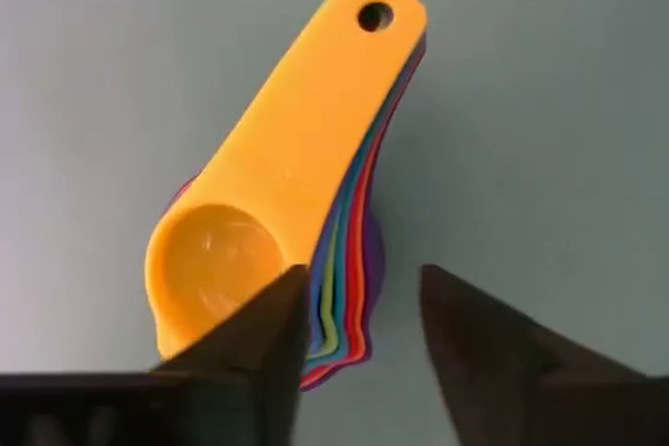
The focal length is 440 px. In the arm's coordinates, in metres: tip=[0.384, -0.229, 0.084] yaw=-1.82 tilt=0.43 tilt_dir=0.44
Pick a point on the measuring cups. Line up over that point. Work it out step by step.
Measuring cups: at (283, 216)
Going straight down, the gripper lands at: (400, 249)
Gap right in the picture ≈ -0.022 m
Gap up in the picture ≈ 0.017 m
Picture right, in the arm's axes = (cos(yaw), sin(yaw)) = (cos(-1.82), sin(-1.82)) = (-0.247, -0.969)
Picture up, in the arm's axes = (-sin(yaw), cos(yaw)) = (0.969, -0.247)
Move = gap right · picture right + gap up · picture up = -0.022 · (-0.247, -0.969) + 0.017 · (0.969, -0.247) = (0.022, 0.017) m
New position = tip + move = (0.384, -0.229) + (0.022, 0.017) = (0.406, -0.212) m
Length of the move = √(0.022² + 0.017²) = 0.028 m
Lined up before moving (within 0.02 m)? 0.028 ≥ 0.02, so no
